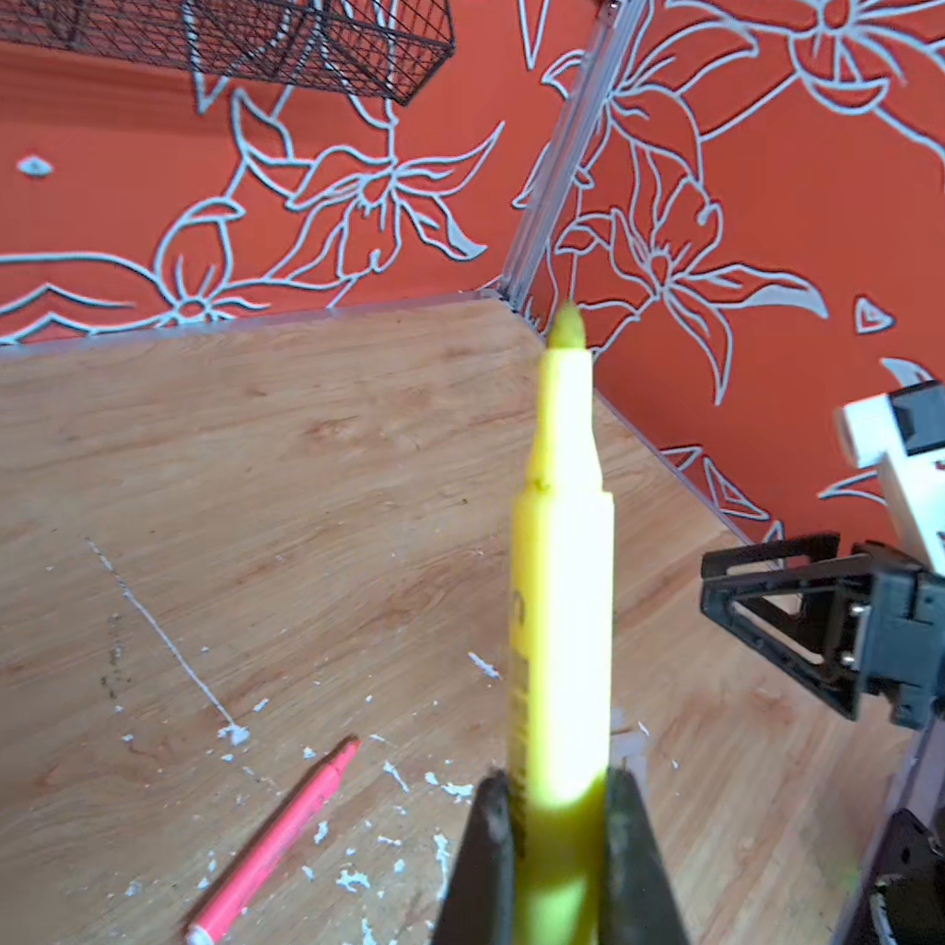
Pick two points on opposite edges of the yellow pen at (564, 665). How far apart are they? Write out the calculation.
Actual span ≈ 1.4 cm
Edge pixels: (512, 664), (612, 666)
Span in the image = √((612 - 512)² + (666 - 664)²) = 100 px
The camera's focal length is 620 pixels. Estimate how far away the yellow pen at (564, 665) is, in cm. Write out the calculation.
Distance from the camera = focal length × actual span / span in the image = 620 × 1.4 / 100 = 8.7 cm
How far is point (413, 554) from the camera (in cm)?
53.0
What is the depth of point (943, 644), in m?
0.267
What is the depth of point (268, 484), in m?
0.520
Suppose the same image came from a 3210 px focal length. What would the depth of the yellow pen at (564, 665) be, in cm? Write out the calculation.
Distance from the camera = focal length × actual span / span in the image = 3210 × 1.4 / 100 = 44.9 cm
